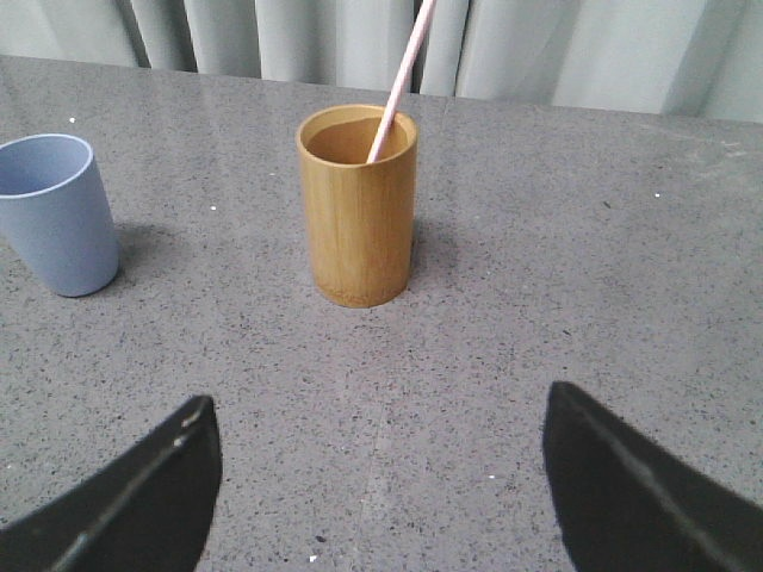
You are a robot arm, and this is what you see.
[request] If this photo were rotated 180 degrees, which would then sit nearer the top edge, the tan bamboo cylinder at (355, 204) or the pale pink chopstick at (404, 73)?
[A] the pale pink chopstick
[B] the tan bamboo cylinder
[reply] [B] the tan bamboo cylinder
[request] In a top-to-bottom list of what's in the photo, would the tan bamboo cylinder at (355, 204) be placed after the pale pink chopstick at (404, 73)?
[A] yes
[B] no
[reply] [A] yes
